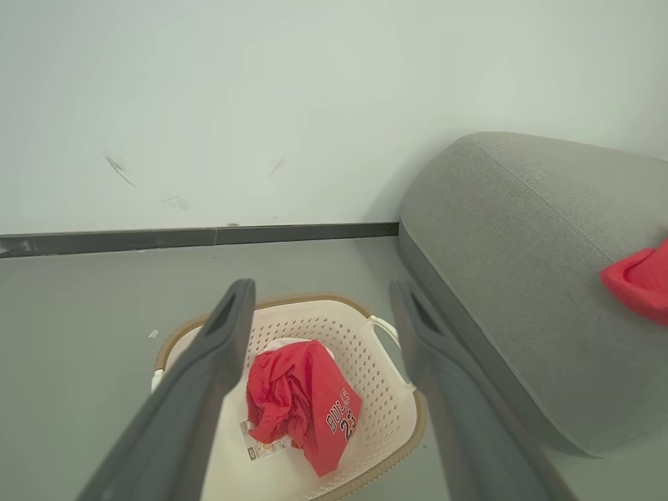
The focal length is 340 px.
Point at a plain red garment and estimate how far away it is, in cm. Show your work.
Pixel: (305, 404)
Edge pixels: (282, 435), (329, 355)
Span in the image = sqrt((329 - 282)^2 + (435 - 355)^2) = 93 px
True span ≈ 11.6 cm
Depth = focal length * true span / span in the image = 340 * 11.6 / 93 = 42.4 cm
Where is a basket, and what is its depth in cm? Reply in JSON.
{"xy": [323, 317], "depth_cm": 49.6}
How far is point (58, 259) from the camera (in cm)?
55.9
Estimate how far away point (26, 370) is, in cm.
43.3
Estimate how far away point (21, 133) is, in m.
0.424
